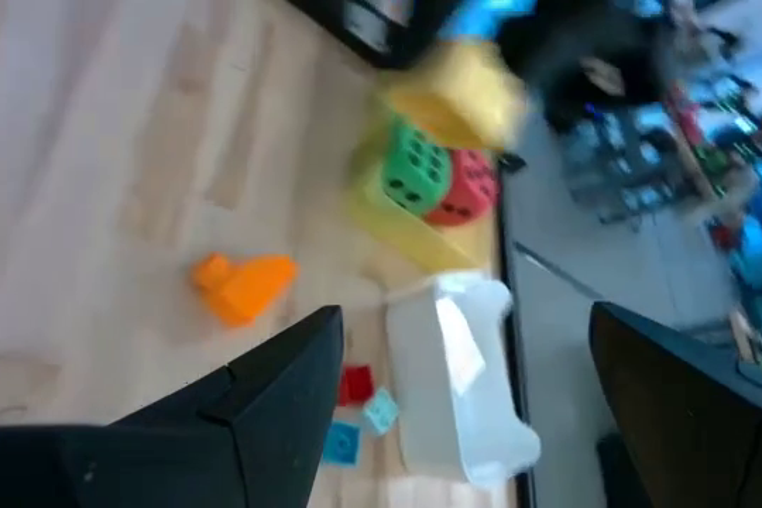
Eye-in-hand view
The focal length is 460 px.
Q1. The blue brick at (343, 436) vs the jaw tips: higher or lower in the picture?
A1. In the picture, the blue brick at (343, 436) appears lower than the jaw tips.

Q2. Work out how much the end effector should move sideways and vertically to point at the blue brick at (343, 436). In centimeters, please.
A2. 8.7 centimeters to the left and 22.3 centimeters down should do it.

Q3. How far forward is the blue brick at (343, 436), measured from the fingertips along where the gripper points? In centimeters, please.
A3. Still 20.9 centimeters.

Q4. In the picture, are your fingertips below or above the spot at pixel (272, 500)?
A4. In the picture, the fingertips are above the spot at pixel (272, 500).

